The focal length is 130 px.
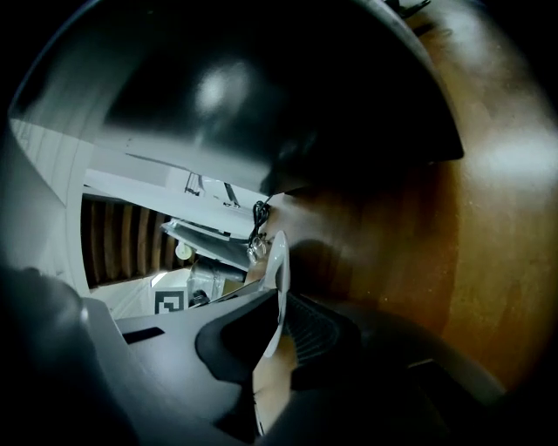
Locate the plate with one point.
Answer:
(279, 257)

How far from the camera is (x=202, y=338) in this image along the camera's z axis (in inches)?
1.64
